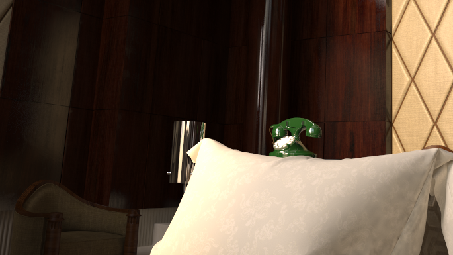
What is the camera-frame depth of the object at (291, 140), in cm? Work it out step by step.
Edges: (271, 135), (321, 135)
Physical size parallel to the image plane ≈ 16.0 cm
Size in pixels = 321 − 271 = 50 px
Focal length ≈ 590 px
Distance = focal length × physical size ÷ size in pixels = 590 × 16.0 ÷ 50 = 188.8 cm
